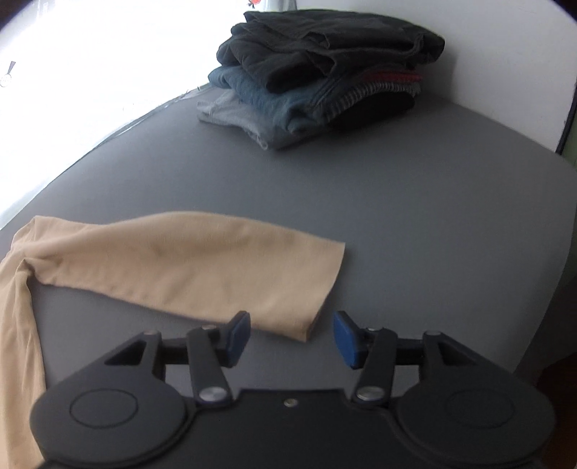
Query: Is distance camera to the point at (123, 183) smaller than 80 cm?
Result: yep
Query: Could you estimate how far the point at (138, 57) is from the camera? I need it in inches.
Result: The depth is 15.0 in.
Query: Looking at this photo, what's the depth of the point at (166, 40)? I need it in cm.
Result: Somewhere near 39.8 cm.
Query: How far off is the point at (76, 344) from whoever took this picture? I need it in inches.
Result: 6.9 in or so.
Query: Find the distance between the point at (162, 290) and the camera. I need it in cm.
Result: 19.9 cm from the camera.
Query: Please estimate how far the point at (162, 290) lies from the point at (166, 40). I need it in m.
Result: About 0.549 m.
